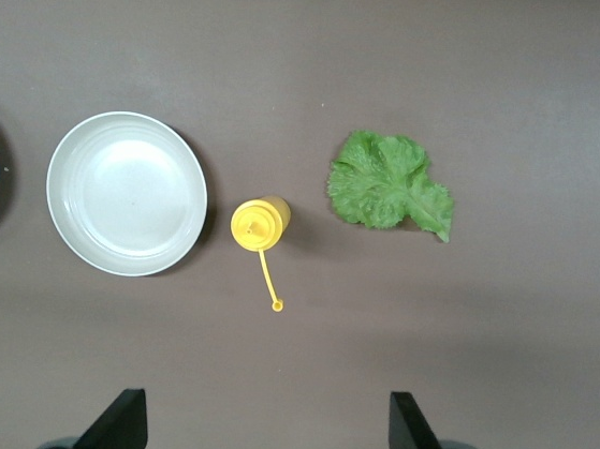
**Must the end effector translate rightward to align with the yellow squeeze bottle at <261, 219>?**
No.

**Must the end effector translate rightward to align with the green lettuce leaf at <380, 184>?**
Yes.

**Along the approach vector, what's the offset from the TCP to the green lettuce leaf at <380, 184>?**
Around 34.4 cm.

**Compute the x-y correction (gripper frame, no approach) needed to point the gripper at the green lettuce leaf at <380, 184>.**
Right 11.1 cm and up 9.9 cm.

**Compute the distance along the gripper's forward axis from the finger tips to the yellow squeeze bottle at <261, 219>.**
Around 21.3 cm.

